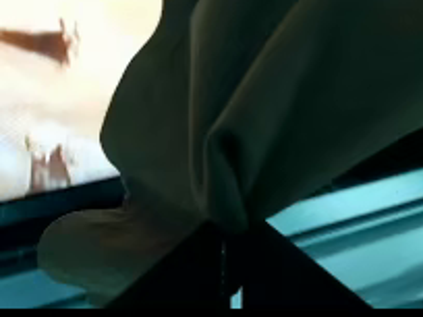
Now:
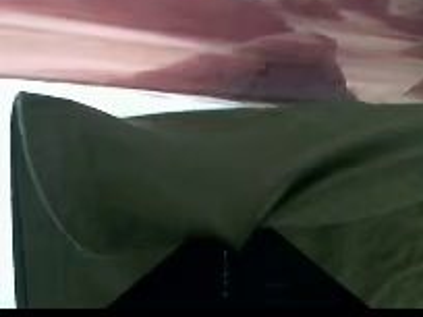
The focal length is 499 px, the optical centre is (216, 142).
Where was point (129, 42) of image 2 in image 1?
out of view
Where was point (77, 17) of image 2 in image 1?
out of view
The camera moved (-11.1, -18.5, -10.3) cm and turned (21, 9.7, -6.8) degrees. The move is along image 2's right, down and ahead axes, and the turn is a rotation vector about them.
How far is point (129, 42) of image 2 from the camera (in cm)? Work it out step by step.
Match in image 1: out of view, so can't triangulate
Estimated depth ≈ 28.1 cm
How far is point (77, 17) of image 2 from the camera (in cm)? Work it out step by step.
Match in image 1: out of view, so can't triangulate
Estimated depth ≈ 26.7 cm
